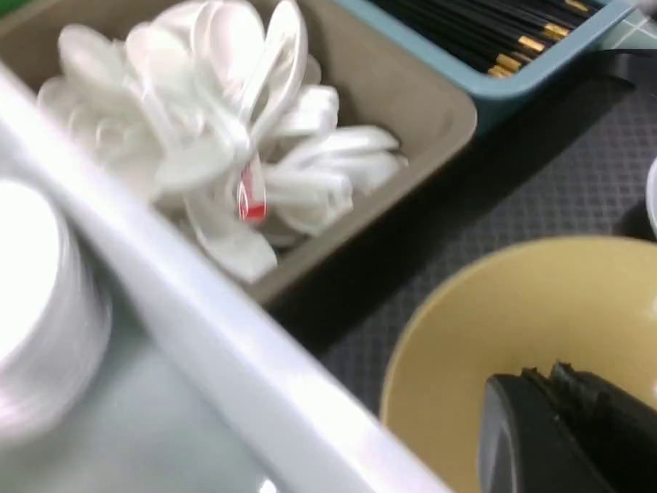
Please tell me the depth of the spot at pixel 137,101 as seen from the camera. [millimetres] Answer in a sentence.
In this image, the depth of the spot at pixel 137,101 is roughly 420 mm.
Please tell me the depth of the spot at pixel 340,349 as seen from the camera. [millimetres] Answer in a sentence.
In this image, the depth of the spot at pixel 340,349 is roughly 415 mm.
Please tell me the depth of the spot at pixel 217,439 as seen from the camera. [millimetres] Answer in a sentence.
In this image, the depth of the spot at pixel 217,439 is roughly 385 mm.
